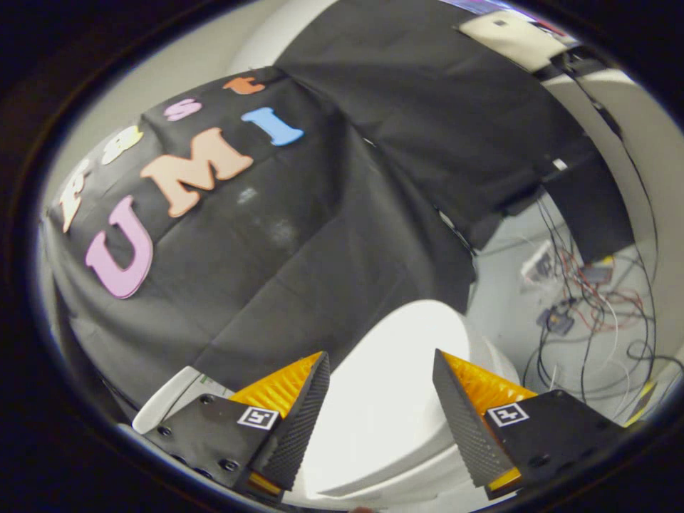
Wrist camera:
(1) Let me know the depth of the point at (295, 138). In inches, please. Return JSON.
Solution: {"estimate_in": 32.0}
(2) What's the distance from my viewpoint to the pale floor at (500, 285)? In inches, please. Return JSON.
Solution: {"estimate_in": 30.4}
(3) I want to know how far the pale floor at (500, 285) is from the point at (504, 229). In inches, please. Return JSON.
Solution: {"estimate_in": 17.8}
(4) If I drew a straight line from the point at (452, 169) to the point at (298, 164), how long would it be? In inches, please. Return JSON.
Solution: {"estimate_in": 25.8}
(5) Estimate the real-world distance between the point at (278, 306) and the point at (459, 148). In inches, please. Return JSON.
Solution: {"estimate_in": 38.3}
